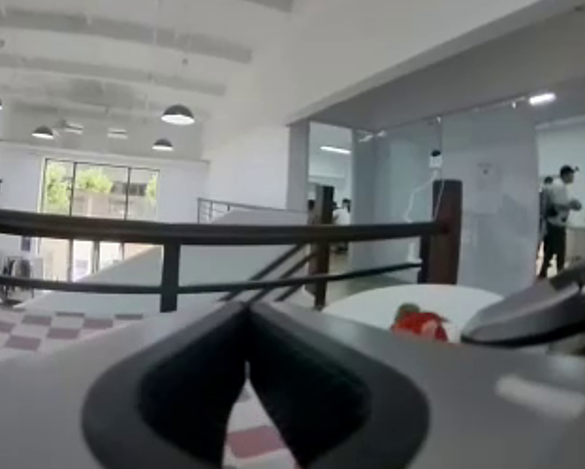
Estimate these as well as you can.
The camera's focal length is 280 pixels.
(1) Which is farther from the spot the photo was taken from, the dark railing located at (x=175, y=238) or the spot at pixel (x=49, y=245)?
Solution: It would be the spot at pixel (x=49, y=245).
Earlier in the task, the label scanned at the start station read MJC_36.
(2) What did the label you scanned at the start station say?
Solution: The label I scanned at the start station read MJC_36.
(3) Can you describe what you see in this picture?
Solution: Past my dark gripper fingers, I see a bright indoor space with a dark railing, a red object on a white round surface, a checkered floor, hanging lamps, and people in a room on the right.
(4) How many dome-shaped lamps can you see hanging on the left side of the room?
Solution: Three dome-shaped lamps
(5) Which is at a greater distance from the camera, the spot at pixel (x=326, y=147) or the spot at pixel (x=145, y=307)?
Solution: I think the spot at pixel (x=326, y=147).
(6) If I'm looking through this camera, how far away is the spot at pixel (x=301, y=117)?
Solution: Its depth is about 11 feet.
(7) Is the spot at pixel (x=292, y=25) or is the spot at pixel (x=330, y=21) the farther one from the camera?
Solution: The spot at pixel (x=292, y=25) is the more distant one.
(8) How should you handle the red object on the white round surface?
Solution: Grip it gently, since it may be soft, and lift it slowly clear of the surface.
